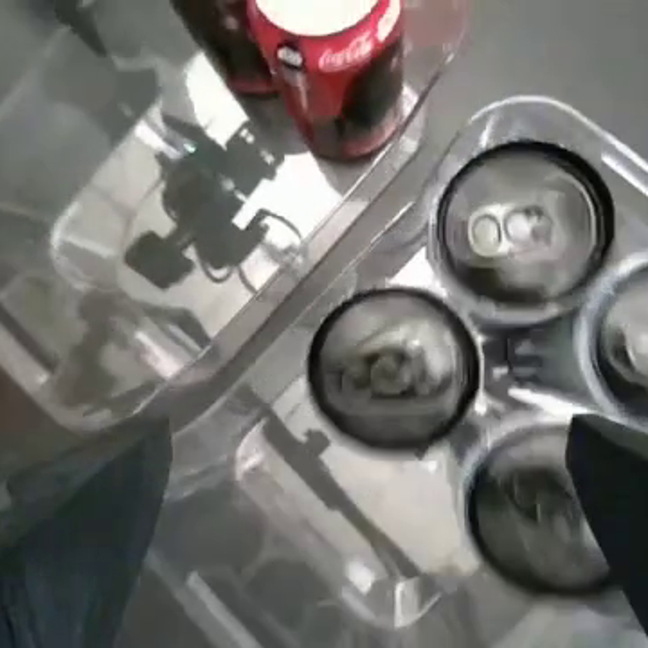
Distance from the jaw tips to the red can at (x=332, y=42) along the approach axis in inches? Format: JSON
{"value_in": 6.1}
Relative to the gripper's current aim, how far over and up or down is the red can at (x=332, y=42) in inches? Format: JSON Positive means right and down.
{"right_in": -0.2, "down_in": -3.2}
